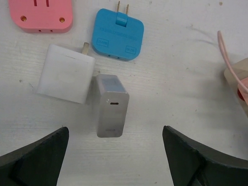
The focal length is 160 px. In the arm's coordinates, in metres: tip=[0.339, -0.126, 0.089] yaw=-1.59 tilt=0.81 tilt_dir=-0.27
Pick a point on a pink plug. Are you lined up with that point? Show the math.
Pink plug: pixel (40, 15)
Spot straight below the gripper: (112, 125)
Offset right in the image ≈ -0.072 m
Offset up in the image ≈ 0.119 m
Image right, in the arm's axes = (cos(yaw), sin(yaw)) = (cos(-1.59), sin(-1.59)) = (-0.019, -1.000)
Image up, in the arm's axes = (-sin(yaw), cos(yaw)) = (1.000, -0.019)
Move = offset right · image right + offset up · image up = -0.072 · (-0.019, -1.000) + 0.119 · (1.000, -0.019) = (0.120, 0.070) m
Goal = tip + move = (0.339, -0.126) + (0.120, 0.070) = (0.459, -0.056) m
Length of the move = √(0.120² + 0.070²) = 0.139 m
Lined up (within 0.02 m)? 0.139 ≥ 0.02, so no
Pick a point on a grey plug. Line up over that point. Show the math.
Grey plug: pixel (111, 105)
Spot straight below the gripper: (112, 125)
Offset right in the image ≈ -0.002 m
Offset up in the image ≈ 0.020 m
Image right, in the arm's axes = (cos(yaw), sin(yaw)) = (cos(-1.59), sin(-1.59)) = (-0.019, -1.000)
Image up, in the arm's axes = (-sin(yaw), cos(yaw)) = (1.000, -0.019)
Move = offset right · image right + offset up · image up = -0.002 · (-0.019, -1.000) + 0.020 · (1.000, -0.019) = (0.020, 0.002) m
Goal = tip + move = (0.339, -0.126) + (0.020, 0.002) = (0.359, -0.124) m
Length of the move = √(0.020² + 0.002²) = 0.02010 m
Lined up before the move (within 0.02 m)? 0.02010 ≥ 0.02, so no
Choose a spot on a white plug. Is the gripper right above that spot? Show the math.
White plug: pixel (66, 73)
Spot straight below the gripper: (112, 125)
Offset right in the image ≈ -0.045 m
Offset up in the image ≈ 0.052 m
Image right, in the arm's axes = (cos(yaw), sin(yaw)) = (cos(-1.59), sin(-1.59)) = (-0.019, -1.000)
Image up, in the arm's axes = (-sin(yaw), cos(yaw)) = (1.000, -0.019)
Move = offset right · image right + offset up · image up = -0.045 · (-0.019, -1.000) + 0.052 · (1.000, -0.019) = (0.053, 0.044) m
Goal = tip + move = (0.339, -0.126) + (0.053, 0.044) = (0.392, -0.082) m
Length of the move = √(0.053² + 0.044²) = 0.069 m
Lined up (within 0.02 m)? 0.069 ≥ 0.02, so no
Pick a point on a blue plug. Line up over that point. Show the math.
Blue plug: pixel (117, 34)
Spot straight below the gripper: (112, 125)
Offset right in the image ≈ 0.016 m
Offset up in the image ≈ 0.105 m
Image right, in the arm's axes = (cos(yaw), sin(yaw)) = (cos(-1.59), sin(-1.59)) = (-0.019, -1.000)
Image up, in the arm's axes = (-sin(yaw), cos(yaw)) = (1.000, -0.019)
Move = offset right · image right + offset up · image up = 0.016 · (-0.019, -1.000) + 0.105 · (1.000, -0.019) = (0.105, -0.018) m
Goal = tip + move = (0.339, -0.126) + (0.105, -0.018) = (0.444, -0.144) m
Length of the move = √(0.105² + (-0.018)²) = 0.107 m
Lined up before the move (within 0.02 m)? 0.107 ≥ 0.02, so no
